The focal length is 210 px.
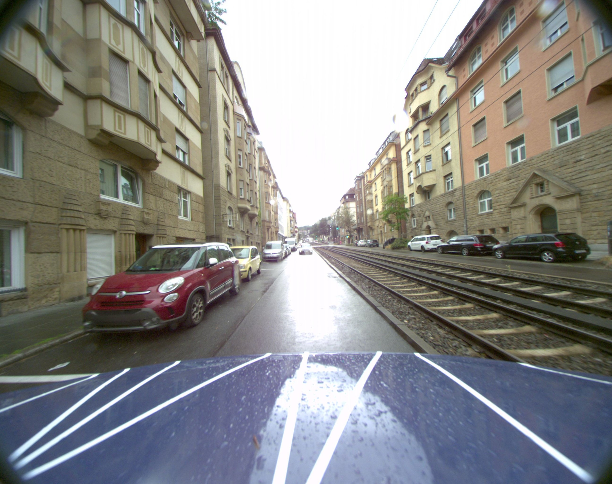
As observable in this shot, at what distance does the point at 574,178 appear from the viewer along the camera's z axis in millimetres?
12817

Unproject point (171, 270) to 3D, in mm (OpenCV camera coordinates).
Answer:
(-3589, 694, 5679)

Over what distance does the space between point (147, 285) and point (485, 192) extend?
25368 mm

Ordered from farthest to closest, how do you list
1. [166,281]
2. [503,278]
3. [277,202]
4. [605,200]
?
1. [277,202]
2. [605,200]
3. [503,278]
4. [166,281]

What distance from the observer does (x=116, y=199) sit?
26.3ft

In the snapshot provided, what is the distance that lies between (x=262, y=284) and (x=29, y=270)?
635cm

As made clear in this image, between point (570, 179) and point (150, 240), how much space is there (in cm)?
2346

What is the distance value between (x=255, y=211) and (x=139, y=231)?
17.8 metres

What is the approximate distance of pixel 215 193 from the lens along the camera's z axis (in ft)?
57.4

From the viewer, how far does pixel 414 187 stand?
104 ft

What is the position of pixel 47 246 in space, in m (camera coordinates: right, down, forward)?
(-6.80, 0.05, 5.62)

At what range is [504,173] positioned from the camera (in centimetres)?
1731

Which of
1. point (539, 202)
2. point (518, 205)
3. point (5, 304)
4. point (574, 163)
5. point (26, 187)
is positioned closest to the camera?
point (5, 304)

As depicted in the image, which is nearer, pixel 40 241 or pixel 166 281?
pixel 166 281

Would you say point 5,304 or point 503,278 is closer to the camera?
point 5,304

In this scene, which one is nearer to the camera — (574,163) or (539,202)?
(574,163)

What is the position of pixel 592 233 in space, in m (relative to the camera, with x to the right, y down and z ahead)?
(16.13, -0.60, 12.15)

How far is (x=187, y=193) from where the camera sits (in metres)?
12.8

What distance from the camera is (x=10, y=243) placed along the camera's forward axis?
16.8 feet

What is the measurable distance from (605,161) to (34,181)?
937 inches

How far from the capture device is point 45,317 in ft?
16.8

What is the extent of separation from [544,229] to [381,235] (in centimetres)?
3138

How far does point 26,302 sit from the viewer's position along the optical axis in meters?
5.21
